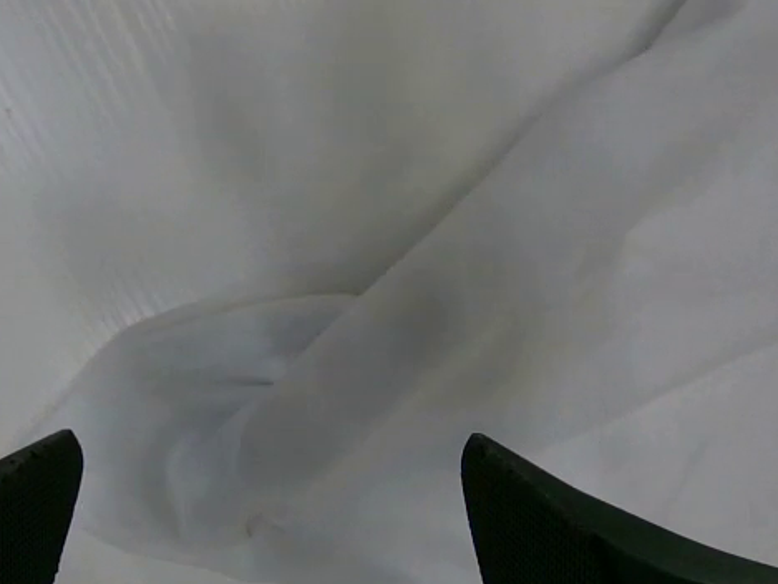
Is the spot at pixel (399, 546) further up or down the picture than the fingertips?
down
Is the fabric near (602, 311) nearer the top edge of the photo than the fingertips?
yes
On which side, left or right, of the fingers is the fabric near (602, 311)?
right
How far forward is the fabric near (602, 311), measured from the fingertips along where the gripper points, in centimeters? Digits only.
8.0
